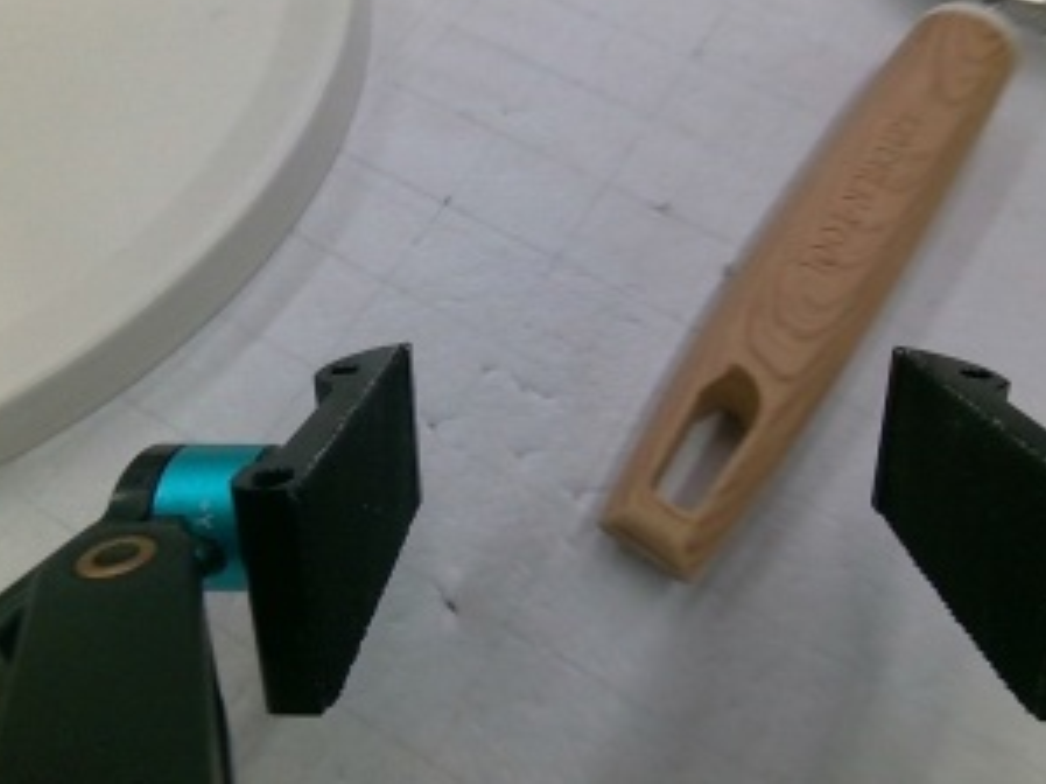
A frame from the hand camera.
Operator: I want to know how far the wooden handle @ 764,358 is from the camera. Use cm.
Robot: Roughly 11.5 cm
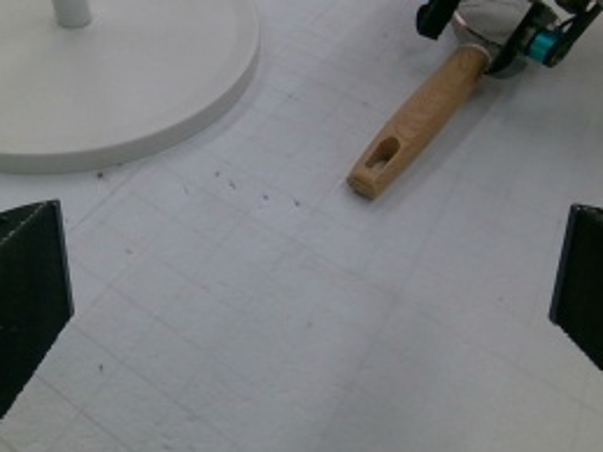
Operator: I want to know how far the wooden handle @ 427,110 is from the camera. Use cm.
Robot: Roughly 24.8 cm
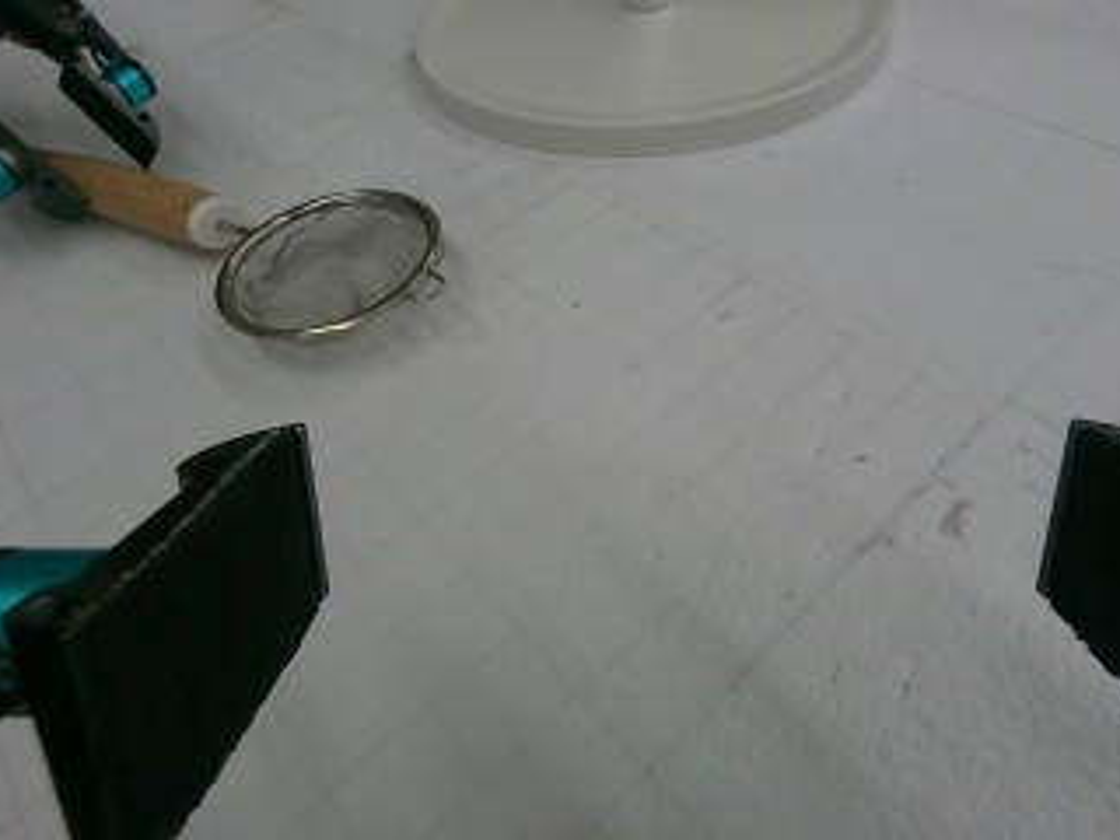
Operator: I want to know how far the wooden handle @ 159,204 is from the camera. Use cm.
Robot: Roughly 25.7 cm
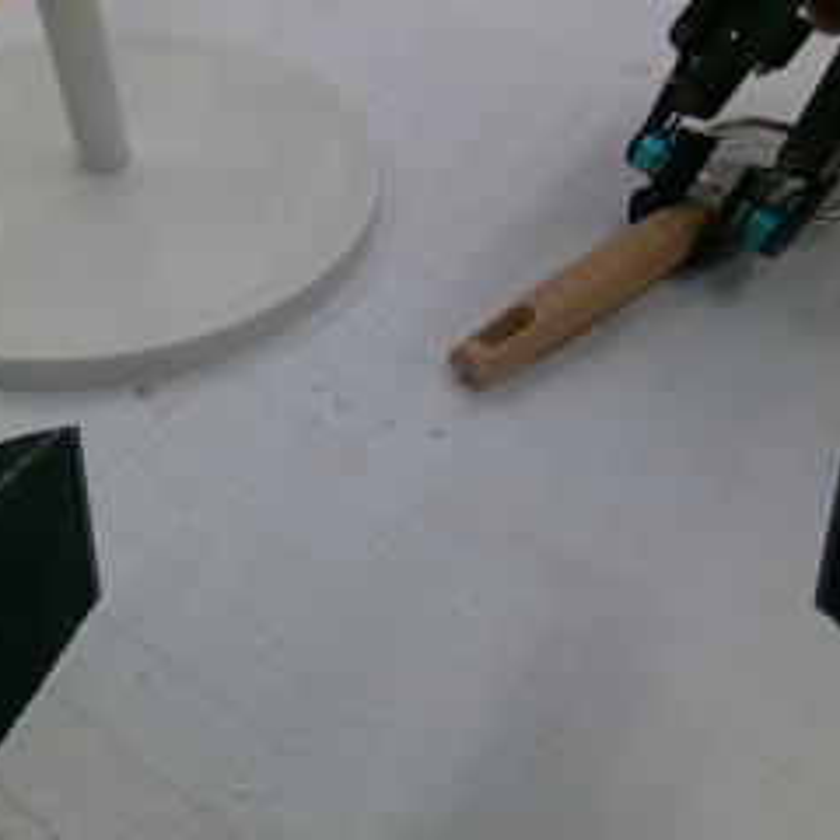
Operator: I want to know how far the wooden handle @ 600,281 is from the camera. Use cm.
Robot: Roughly 25.2 cm
